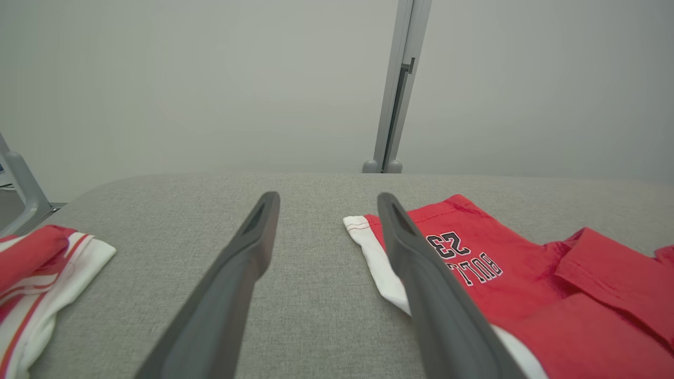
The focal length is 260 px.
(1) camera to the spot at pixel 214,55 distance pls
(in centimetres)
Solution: About 56 centimetres
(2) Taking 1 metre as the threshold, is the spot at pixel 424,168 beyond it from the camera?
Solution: No
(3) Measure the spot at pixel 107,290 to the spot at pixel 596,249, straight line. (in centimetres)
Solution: About 42 centimetres
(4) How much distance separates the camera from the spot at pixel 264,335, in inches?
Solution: About 7 inches
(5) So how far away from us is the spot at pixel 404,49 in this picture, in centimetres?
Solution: About 57 centimetres
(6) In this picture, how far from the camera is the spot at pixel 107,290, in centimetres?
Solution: About 20 centimetres
